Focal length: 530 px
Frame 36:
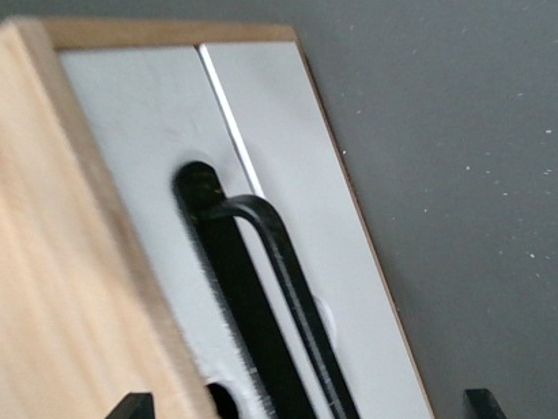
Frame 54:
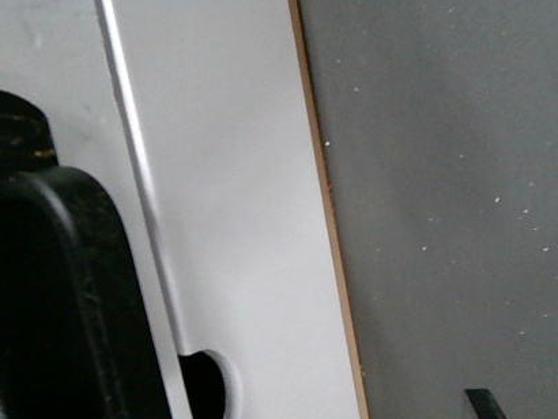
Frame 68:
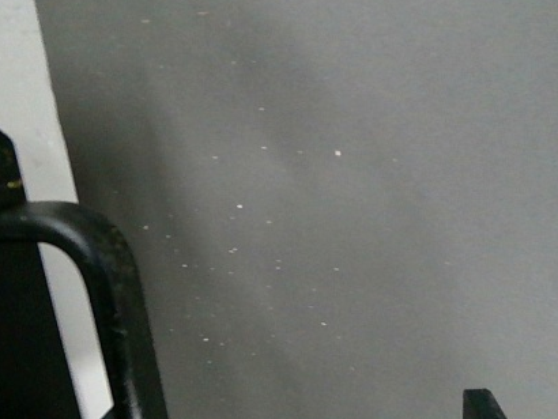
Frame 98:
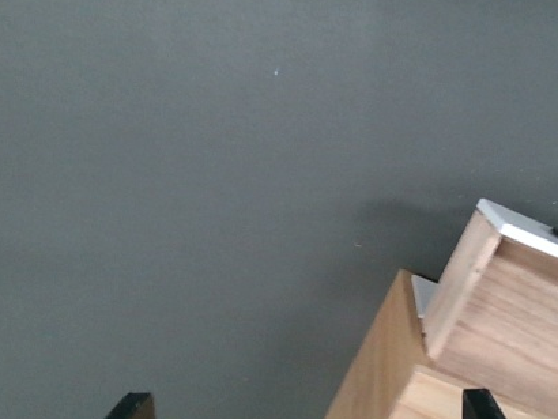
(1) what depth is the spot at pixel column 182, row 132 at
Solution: 0.579 metres
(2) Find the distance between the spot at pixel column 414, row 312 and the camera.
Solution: 0.483 metres
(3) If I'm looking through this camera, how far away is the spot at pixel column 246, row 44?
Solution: 0.544 metres
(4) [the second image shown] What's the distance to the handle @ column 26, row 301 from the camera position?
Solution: 0.136 metres
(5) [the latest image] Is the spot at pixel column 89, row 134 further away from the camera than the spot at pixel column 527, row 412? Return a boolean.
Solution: true
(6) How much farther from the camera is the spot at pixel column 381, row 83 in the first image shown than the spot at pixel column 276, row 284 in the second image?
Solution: 0.132 metres
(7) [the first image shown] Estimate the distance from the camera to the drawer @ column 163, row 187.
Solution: 0.215 metres
